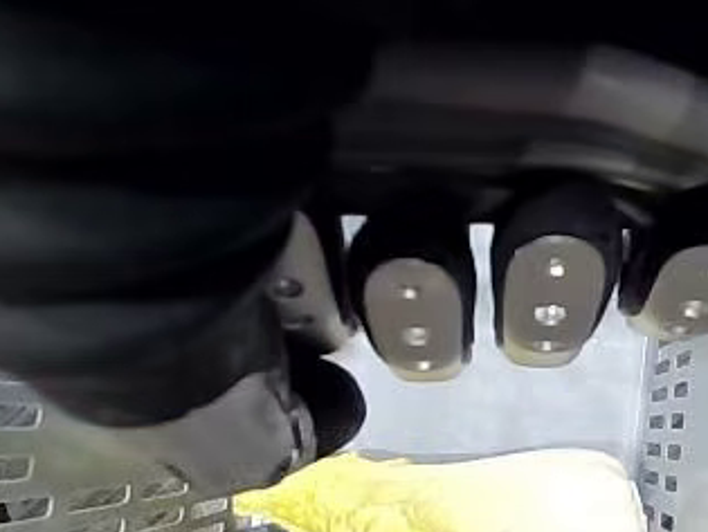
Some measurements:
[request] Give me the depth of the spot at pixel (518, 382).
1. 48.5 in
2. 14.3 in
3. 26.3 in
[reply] 2
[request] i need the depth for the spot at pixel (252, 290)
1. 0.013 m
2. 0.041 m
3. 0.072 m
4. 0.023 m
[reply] 3
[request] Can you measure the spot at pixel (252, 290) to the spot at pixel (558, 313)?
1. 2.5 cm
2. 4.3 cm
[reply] 2
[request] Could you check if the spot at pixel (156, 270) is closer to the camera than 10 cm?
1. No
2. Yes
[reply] 2
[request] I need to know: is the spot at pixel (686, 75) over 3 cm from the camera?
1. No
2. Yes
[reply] 2
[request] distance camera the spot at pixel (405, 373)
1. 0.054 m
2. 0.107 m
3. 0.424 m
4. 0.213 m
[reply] 2
